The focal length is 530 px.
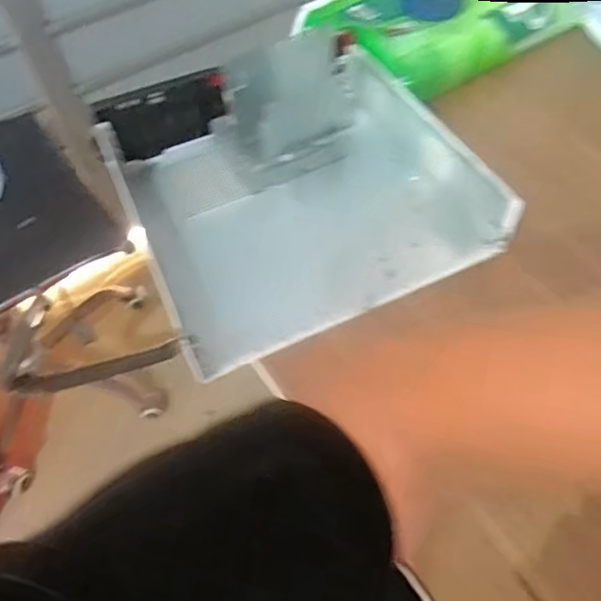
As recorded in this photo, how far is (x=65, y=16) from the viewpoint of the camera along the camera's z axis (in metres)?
1.104

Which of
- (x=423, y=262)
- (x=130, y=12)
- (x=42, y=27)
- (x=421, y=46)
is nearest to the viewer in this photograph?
(x=423, y=262)

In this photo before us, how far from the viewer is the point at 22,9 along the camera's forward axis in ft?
3.404

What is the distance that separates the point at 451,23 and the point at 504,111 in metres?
0.129

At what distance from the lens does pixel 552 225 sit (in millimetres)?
551

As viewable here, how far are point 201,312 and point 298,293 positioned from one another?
0.096 m

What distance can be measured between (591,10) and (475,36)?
0.590ft

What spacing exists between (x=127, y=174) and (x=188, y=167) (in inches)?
2.77

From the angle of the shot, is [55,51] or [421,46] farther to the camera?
[55,51]

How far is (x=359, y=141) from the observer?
621 mm

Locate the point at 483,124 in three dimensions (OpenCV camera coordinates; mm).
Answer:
(231, -221, 665)

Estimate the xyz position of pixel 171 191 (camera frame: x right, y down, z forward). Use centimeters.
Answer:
(-15.0, -12.6, 61.4)

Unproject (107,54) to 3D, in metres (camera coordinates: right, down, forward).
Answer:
(-0.440, -0.562, 1.206)

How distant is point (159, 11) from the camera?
123.2 centimetres

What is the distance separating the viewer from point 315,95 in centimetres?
62.4

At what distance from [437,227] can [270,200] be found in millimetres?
184

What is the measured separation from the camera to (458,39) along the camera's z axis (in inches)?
25.81

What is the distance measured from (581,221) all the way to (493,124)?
7.49 inches

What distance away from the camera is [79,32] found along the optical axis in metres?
1.139

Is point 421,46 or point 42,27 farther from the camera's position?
point 42,27

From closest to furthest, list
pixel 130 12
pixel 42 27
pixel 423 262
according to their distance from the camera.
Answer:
pixel 423 262
pixel 42 27
pixel 130 12

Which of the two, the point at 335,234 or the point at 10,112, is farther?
the point at 10,112

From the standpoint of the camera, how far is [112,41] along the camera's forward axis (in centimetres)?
120.0
